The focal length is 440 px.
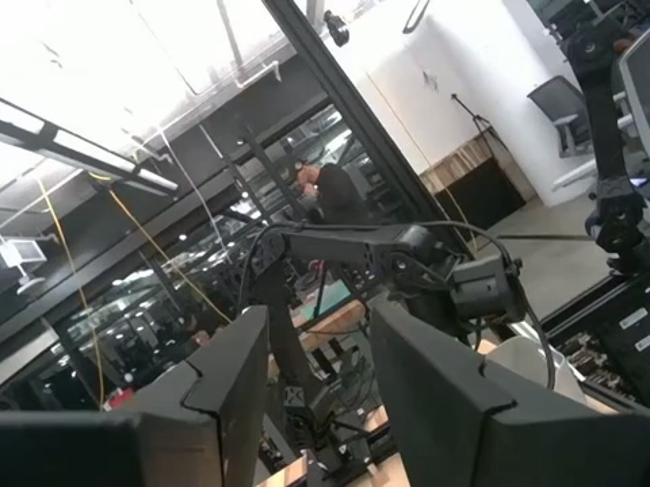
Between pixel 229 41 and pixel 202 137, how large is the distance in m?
0.995

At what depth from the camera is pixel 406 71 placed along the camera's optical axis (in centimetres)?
497.1

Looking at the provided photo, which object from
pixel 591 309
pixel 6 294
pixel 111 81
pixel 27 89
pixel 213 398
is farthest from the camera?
pixel 6 294

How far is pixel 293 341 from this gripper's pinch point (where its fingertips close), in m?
0.624

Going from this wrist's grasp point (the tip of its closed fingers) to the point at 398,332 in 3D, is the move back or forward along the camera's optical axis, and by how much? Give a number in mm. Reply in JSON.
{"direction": "back", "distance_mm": 21}

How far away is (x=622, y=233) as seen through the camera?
0.776m

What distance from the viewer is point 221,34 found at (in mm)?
3855

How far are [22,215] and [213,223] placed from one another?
6.013 ft

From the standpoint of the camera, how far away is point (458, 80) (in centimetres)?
477.6

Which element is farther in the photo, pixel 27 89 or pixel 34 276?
pixel 34 276

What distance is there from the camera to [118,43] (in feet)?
10.367

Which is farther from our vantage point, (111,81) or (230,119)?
(230,119)

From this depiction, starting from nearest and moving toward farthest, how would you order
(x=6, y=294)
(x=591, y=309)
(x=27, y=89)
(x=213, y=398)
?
(x=213, y=398) < (x=591, y=309) < (x=27, y=89) < (x=6, y=294)

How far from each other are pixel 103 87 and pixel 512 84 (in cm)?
383.6

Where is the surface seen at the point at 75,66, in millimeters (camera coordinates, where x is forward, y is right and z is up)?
(3028, -1819, 1288)

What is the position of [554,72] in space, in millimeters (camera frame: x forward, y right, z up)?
(4409, 2186, 1642)

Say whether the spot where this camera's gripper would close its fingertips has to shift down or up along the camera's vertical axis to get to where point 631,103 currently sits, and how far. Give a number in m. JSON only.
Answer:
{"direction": "up", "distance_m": 0.621}

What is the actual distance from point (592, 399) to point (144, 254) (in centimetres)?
442.5

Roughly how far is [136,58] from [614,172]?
11.822ft

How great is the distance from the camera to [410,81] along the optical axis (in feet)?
16.347

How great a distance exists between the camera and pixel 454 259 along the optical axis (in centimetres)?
57.2

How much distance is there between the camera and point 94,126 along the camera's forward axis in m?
3.669

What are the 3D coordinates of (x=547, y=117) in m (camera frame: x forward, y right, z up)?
(4.466, 2.151, 1.230)

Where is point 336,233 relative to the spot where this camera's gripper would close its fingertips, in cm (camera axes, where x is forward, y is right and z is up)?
(49.9, 1.4, 3.4)

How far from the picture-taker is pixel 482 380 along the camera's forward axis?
0.069m

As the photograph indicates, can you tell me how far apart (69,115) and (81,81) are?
1.113ft

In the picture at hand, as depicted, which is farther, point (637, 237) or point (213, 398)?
point (637, 237)
